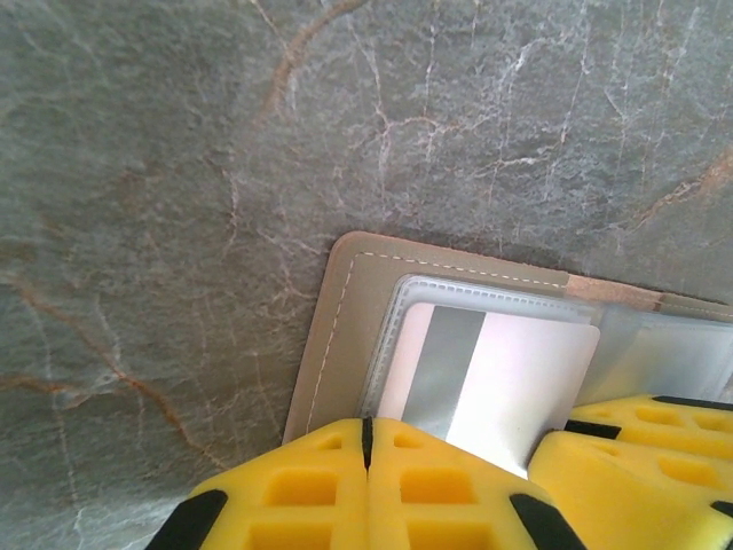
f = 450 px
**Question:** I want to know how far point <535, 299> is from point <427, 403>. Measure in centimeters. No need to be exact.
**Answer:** 3

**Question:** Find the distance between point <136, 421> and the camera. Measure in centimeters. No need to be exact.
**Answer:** 8

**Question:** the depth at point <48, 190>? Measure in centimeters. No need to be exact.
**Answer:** 6

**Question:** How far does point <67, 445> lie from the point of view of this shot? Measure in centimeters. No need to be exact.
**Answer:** 7

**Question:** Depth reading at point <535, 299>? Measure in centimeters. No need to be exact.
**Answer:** 10

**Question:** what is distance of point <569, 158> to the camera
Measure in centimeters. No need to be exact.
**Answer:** 10

